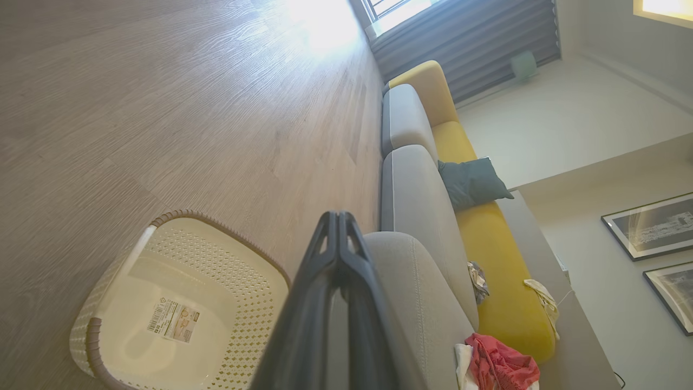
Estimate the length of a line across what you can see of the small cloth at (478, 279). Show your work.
Real span ≈ 18.3 cm
Endpoints: (474, 262), (483, 299)
Span in the image = √((483 - 474)² + (299 - 262)²) = 38 px
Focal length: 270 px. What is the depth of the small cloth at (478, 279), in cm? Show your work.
Depth = focal length · real span / span in the image = 270 · 18.3 / 38 = 130.0 cm
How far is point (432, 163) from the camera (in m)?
1.725
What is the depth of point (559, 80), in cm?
278.7
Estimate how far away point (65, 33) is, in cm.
43.6
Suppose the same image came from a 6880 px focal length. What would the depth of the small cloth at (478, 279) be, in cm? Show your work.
Depth = focal length · real span / span in the image = 6880 · 18.3 / 38 = 3313.3 cm
